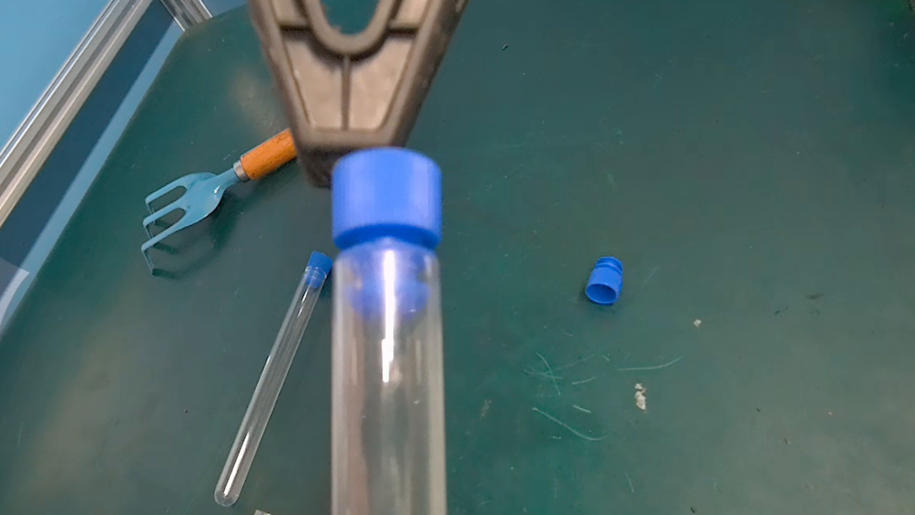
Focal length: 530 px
1. I'd like to know the width of the small bright blue plastic stopper. Give it in cm.
1.5cm
2. hey which is further back, the small bright blue plastic stopper or the dark green desk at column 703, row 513
1. the dark green desk
2. the small bright blue plastic stopper
1.
